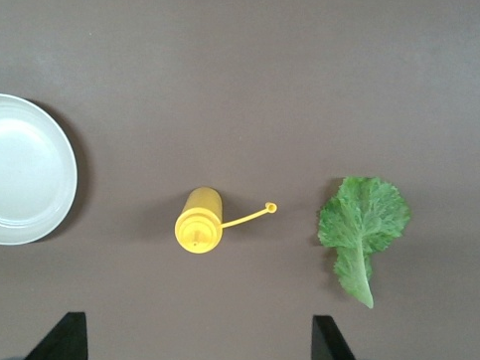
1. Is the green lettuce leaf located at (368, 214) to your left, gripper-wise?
Nope.
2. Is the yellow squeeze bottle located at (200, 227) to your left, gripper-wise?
Yep.
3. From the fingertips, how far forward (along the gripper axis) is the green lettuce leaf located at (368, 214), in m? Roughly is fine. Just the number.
0.34
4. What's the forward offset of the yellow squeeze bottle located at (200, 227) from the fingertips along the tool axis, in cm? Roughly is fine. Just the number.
21
